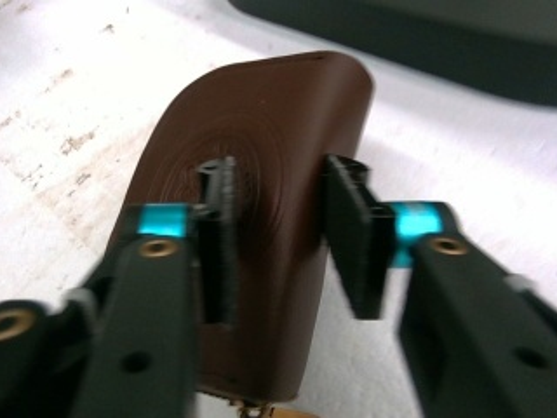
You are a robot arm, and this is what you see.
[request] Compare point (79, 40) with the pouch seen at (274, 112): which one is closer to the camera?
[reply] the pouch seen at (274, 112)
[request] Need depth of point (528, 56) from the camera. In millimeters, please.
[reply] 149 mm
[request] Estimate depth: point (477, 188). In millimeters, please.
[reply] 148 mm
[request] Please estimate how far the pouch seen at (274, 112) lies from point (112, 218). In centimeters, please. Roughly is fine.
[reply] 10 cm
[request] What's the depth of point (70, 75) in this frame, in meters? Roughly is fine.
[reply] 0.25 m
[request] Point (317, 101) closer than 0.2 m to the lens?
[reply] yes
